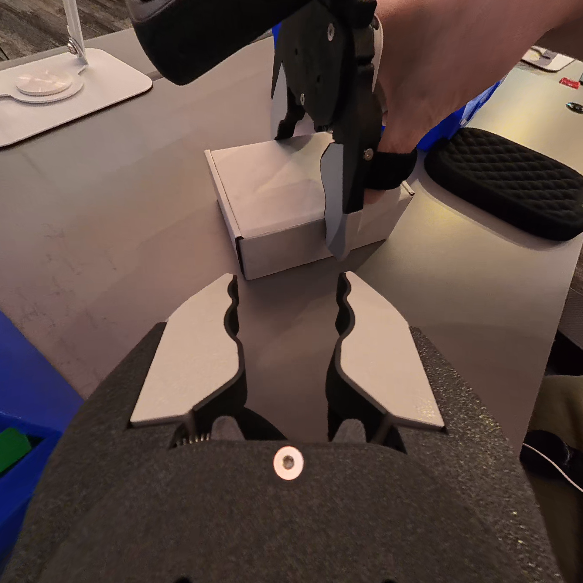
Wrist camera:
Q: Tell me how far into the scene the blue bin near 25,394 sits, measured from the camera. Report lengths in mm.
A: About 110 millimetres.
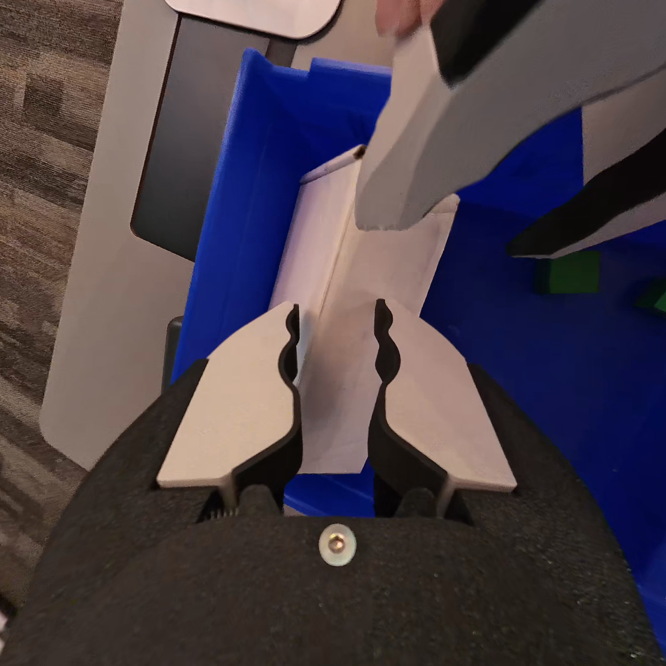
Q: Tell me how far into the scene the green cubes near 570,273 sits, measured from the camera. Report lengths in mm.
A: About 181 millimetres.
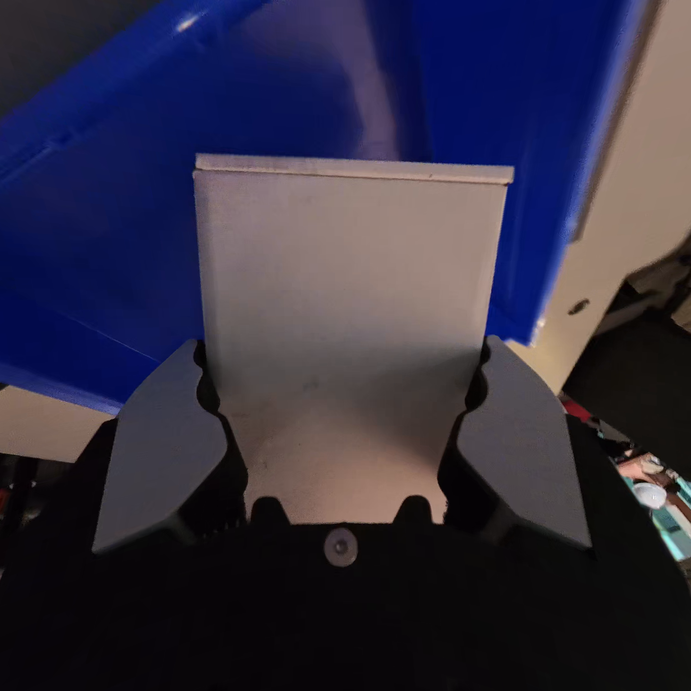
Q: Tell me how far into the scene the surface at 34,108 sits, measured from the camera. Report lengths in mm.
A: About 64 millimetres.
